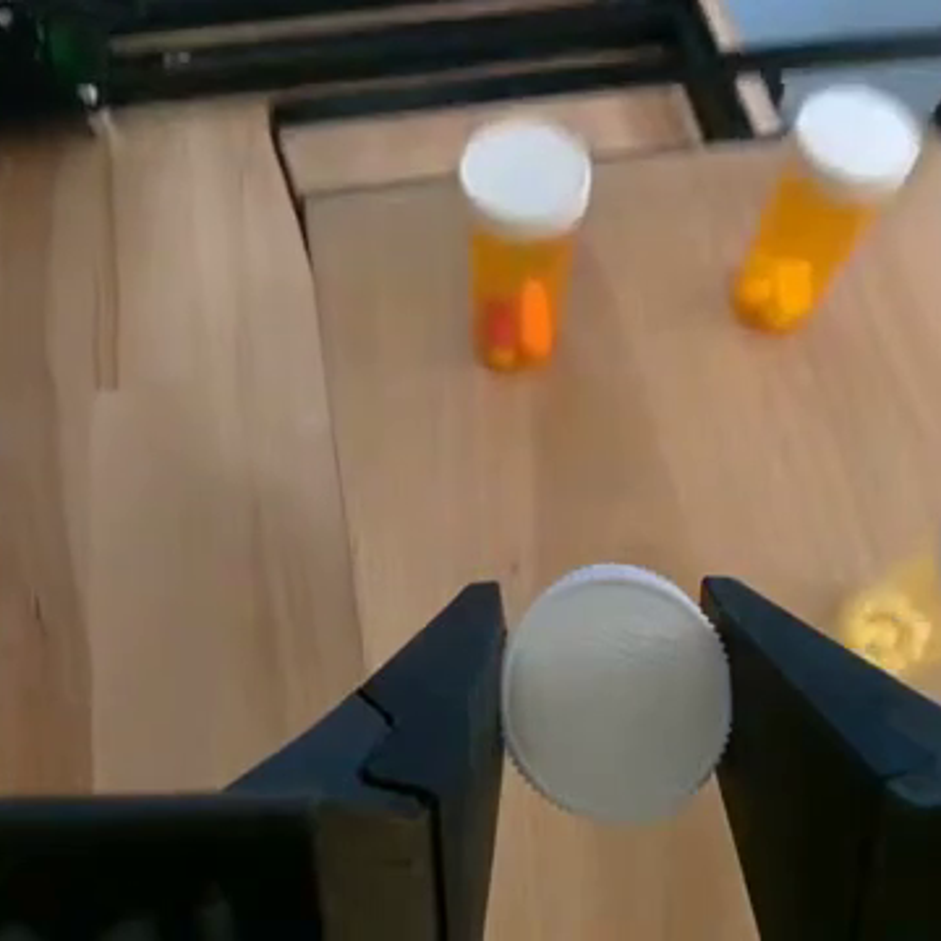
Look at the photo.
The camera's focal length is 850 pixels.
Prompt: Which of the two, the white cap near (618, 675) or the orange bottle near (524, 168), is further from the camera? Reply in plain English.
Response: Of the white cap near (618, 675) and the orange bottle near (524, 168), the one with the larger depth is the orange bottle.

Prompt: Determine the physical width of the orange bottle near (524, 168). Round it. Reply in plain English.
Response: The orange bottle near (524, 168) is approximately 2 cm in width.

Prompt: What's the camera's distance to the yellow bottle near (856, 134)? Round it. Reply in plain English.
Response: Seen from the camera, the yellow bottle near (856, 134) lies at a depth of 18 cm.

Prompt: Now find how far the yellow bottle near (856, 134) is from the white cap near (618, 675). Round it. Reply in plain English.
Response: Measured point to point, the white cap near (618, 675) and the yellow bottle near (856, 134) are 14 cm apart.

